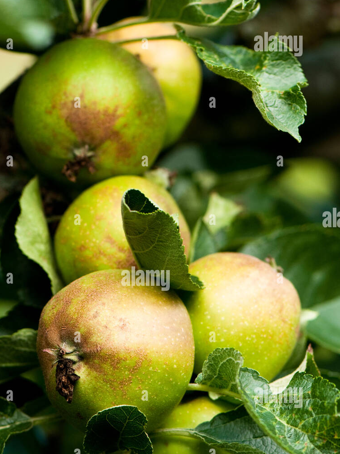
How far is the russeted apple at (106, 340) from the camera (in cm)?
85.7
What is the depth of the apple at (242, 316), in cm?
88.5
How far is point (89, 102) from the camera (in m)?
0.906
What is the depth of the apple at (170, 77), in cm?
95.3
